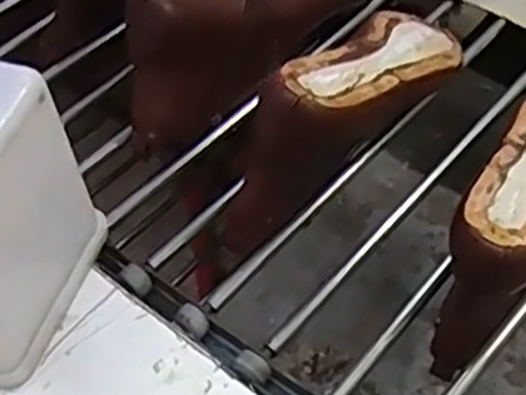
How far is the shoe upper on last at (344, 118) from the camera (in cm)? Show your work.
Edges: (222, 239), (454, 35)
Physical span: about 24.4 cm
Apparent span = sqrt((454 - 222)^2 + (239 - 35)^2) = 309 px
Focal length: about 800 px
Depth = focal length * physical span / apparent span = 800 * 24.4 / 309 = 63.2 cm
